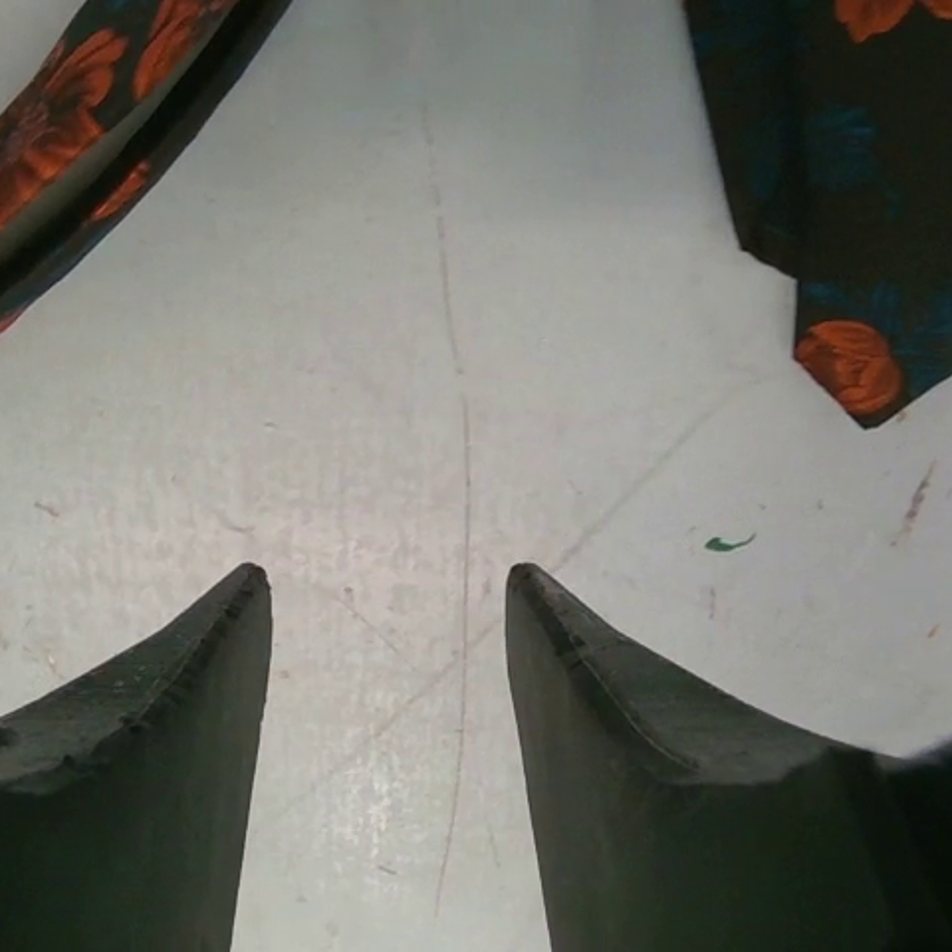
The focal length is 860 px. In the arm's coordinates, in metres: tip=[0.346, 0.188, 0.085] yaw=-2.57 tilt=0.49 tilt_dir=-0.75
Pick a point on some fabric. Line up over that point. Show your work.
Fabric: pixel (927, 123)
Going straight down, the gripper lands at: (426, 423)
Error right in the picture ~ 0.100 m
Error up in the picture ~ 0.072 m
Picture right, in the arm's axes = (cos(yaw), sin(yaw)) = (cos(-2.57), sin(-2.57)) = (-0.841, -0.541)
Picture up, in the arm's axes = (-sin(yaw), cos(yaw)) = (0.541, -0.841)
Move = error right * picture right + error up * picture up = 0.100 * (-0.841, -0.541) + 0.072 * (0.541, -0.841) = (-0.045, -0.115) m
Goal = tip + move = (0.346, 0.188) + (-0.045, -0.115) = (0.301, 0.073) m
Distance to move = sqrt((-0.045)**2 + (-0.115)**2) = 0.123 m
Lined up to begin with (within 0.02 m)? 0.123 >= 0.02, so no
